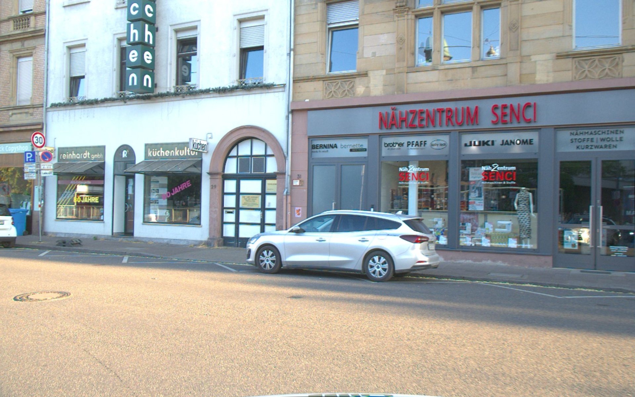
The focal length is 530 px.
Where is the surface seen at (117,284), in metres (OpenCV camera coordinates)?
(-3.79, 1.56, 9.86)

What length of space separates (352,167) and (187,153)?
6.49 meters

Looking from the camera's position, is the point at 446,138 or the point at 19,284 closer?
the point at 19,284

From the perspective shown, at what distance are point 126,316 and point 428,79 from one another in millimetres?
11219

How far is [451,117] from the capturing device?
596 inches

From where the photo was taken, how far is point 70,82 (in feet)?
73.3

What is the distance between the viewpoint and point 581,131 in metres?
13.8

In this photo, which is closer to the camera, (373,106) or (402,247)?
(402,247)

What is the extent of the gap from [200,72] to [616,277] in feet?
47.1

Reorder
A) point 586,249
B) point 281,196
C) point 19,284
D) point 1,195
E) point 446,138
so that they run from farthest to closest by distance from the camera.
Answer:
point 1,195
point 281,196
point 446,138
point 586,249
point 19,284

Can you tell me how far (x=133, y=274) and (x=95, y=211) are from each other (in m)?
13.4

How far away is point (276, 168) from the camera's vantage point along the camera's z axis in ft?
59.0

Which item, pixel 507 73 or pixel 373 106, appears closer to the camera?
pixel 507 73

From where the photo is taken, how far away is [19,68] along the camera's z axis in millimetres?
23687

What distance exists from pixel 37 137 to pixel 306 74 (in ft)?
34.2

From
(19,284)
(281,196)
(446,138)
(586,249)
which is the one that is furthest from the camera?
(281,196)

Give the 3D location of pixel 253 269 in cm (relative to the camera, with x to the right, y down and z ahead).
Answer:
(-173, 177, 1342)

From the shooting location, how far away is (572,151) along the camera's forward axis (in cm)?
1390

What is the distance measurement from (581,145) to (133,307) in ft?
38.1

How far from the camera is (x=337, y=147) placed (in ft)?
55.6

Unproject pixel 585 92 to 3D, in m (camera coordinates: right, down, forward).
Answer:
(6.75, -2.51, 13.70)

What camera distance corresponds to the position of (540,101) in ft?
46.4

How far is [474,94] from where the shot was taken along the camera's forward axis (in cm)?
1480
